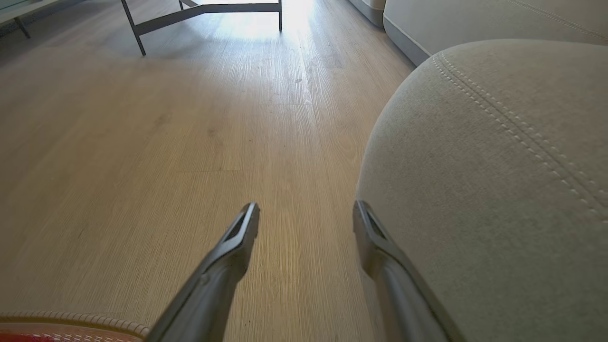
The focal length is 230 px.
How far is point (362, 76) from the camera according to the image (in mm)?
910

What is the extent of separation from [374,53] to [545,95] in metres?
1.072

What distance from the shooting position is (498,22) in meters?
0.545

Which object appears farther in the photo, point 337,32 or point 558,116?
point 337,32

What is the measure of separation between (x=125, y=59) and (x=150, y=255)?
99.7cm

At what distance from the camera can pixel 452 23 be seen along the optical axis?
0.699 meters

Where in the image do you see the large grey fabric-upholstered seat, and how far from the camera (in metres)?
(475,190), 0.145 metres

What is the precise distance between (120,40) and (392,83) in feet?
4.414

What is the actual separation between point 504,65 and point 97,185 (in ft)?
2.370

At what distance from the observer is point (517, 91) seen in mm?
148

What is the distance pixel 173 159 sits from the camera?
58.3 cm

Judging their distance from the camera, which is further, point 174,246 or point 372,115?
point 372,115

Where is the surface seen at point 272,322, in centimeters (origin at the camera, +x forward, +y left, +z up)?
(34.7, 4.6, -22.9)

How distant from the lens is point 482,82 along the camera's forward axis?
168 mm

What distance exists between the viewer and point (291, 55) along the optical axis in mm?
1036

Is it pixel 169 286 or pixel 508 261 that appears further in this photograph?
pixel 169 286

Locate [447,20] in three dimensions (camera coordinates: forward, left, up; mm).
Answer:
(719, -452, 470)

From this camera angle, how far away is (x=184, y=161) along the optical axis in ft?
1.893
